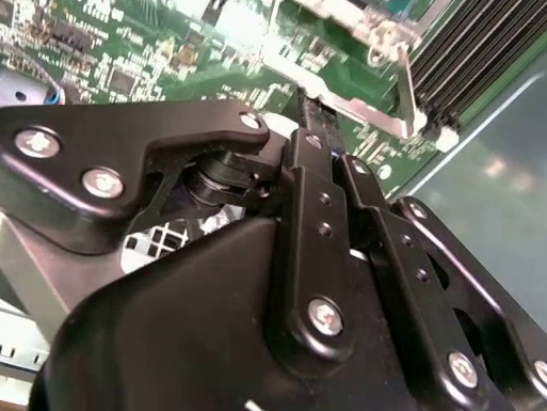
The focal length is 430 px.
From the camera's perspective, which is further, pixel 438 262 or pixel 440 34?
pixel 440 34

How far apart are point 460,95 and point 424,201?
0.059 meters

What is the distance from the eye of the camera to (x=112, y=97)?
8.58 inches

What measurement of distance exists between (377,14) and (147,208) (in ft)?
0.442

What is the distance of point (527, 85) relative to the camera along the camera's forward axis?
19.4cm

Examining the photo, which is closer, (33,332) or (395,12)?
(395,12)

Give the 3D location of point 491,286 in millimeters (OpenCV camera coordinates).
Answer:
(56, 21, 109)

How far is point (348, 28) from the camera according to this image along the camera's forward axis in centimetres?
18.4

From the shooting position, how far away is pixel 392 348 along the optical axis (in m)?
0.080

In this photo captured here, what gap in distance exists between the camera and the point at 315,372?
0.066 m

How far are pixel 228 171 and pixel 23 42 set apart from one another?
0.152 meters

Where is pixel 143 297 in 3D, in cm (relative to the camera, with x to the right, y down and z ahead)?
(-1.9, 1.4, 6.3)

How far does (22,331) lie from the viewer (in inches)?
8.82

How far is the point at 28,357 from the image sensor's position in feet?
0.795

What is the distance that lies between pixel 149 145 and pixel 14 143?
0.026 metres

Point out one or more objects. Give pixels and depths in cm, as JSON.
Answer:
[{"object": "thin lever", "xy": [406, 83], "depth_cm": 19.5}, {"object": "socket", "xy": [349, 15], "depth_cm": 17.8}]

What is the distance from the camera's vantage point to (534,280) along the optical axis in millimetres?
205
